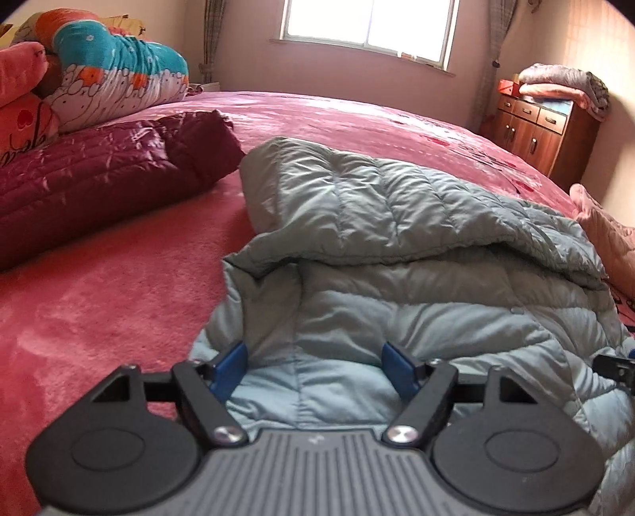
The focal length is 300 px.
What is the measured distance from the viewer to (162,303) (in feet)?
0.586

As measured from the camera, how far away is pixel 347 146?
498mm

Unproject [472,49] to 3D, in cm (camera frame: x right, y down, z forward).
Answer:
(124.1, -181.4, 154.8)

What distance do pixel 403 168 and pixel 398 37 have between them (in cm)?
230.3

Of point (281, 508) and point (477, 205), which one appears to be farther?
point (477, 205)

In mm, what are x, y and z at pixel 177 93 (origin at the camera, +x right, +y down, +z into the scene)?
(-517, -718, 889)

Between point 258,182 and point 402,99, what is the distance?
230.4 cm

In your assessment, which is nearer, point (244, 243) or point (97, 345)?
point (97, 345)

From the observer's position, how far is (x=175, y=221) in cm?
26.4

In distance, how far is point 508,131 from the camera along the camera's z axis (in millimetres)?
1576

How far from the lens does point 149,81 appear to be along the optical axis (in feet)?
2.259

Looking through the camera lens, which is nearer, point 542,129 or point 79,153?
point 79,153

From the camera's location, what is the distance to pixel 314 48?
1778mm

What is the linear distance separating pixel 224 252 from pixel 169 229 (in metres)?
0.068

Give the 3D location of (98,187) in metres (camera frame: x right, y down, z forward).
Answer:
(-0.199, -0.087, 0.215)

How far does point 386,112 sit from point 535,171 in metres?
0.598

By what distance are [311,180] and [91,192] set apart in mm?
203

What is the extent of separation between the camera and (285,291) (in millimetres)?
186

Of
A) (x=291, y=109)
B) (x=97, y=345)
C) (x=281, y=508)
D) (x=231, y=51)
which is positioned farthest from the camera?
(x=231, y=51)

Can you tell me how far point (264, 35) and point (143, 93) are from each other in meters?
1.693

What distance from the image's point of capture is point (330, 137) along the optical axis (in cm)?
53.5

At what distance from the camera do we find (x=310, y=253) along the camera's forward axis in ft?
0.618

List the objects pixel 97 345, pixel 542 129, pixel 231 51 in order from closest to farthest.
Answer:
pixel 97 345, pixel 542 129, pixel 231 51
